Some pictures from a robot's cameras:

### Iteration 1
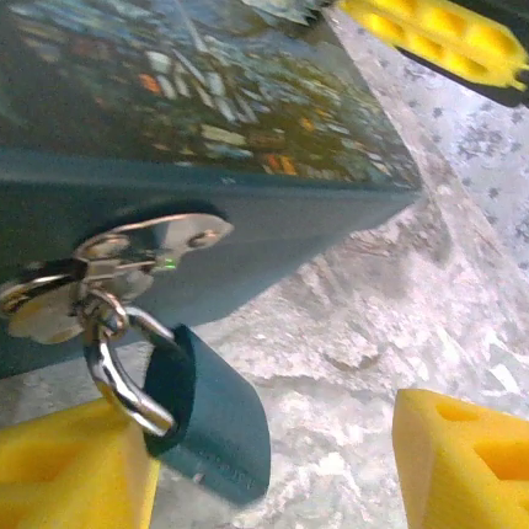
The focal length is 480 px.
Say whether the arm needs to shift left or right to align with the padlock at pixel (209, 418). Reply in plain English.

Aligning the TCP with the padlock at pixel (209, 418) requires a shift to the left.


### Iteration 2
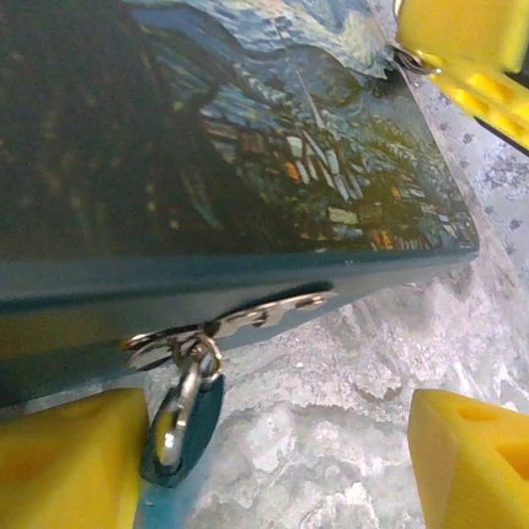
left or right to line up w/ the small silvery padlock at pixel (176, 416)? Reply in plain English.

With respect to the fingers, the small silvery padlock at pixel (176, 416) is located on the left.

